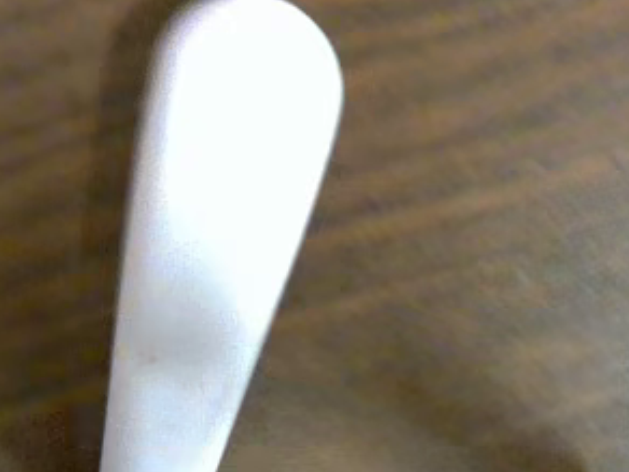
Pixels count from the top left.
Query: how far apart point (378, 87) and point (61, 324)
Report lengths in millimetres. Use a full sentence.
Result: Measured in 3D, the distance from point (378, 87) to point (61, 324) is 52 millimetres.
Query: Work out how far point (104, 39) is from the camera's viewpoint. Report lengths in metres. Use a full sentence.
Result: Point (104, 39) appears at a camera distance of 0.091 metres.
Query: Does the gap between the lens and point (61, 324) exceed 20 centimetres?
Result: no
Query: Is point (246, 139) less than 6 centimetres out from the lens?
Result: no
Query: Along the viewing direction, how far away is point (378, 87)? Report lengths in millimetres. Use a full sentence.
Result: Along the camera's viewing axis, point (378, 87) is 90 millimetres out.
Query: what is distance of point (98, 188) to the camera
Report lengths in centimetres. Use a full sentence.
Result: The range from the camera to point (98, 188) is 9.3 centimetres.
